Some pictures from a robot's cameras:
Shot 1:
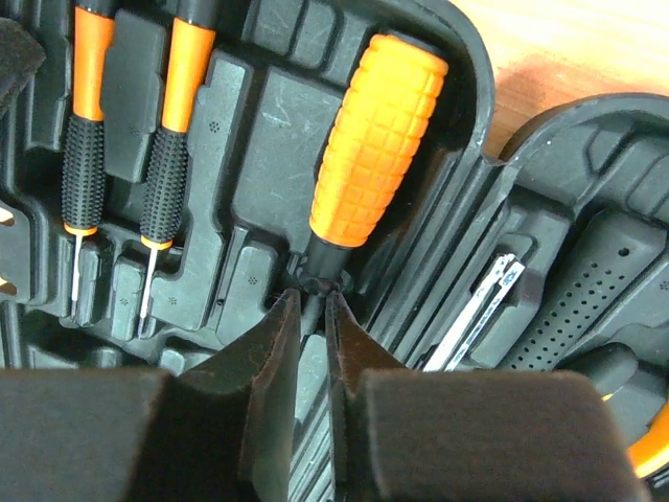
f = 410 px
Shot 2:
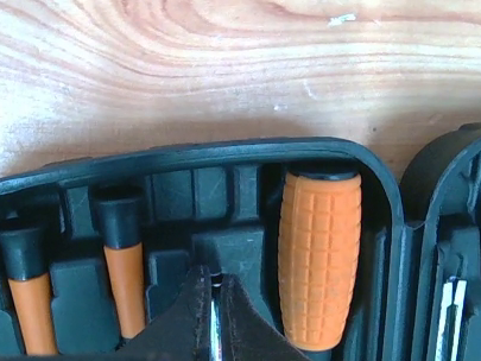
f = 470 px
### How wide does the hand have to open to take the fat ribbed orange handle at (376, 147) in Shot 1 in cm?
2.4 centimeters

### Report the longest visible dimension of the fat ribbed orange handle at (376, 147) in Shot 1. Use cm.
6.0 centimeters

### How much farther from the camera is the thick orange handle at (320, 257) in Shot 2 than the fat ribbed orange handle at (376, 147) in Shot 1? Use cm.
3.3 centimeters

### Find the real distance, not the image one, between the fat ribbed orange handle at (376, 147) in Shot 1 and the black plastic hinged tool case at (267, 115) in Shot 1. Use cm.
4.0 centimeters

